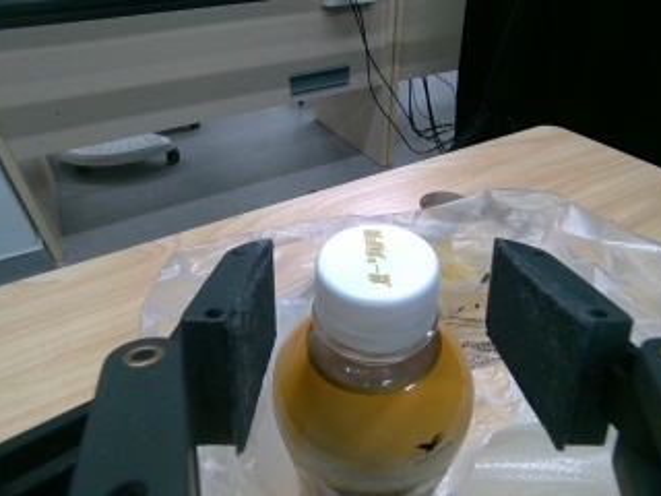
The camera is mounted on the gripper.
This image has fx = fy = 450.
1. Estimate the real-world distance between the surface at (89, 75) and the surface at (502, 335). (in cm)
129.8cm
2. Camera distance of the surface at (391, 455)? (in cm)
11.1cm
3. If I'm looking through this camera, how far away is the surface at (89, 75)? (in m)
1.129m
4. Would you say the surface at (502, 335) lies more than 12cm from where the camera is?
No
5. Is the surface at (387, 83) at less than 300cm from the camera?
Yes
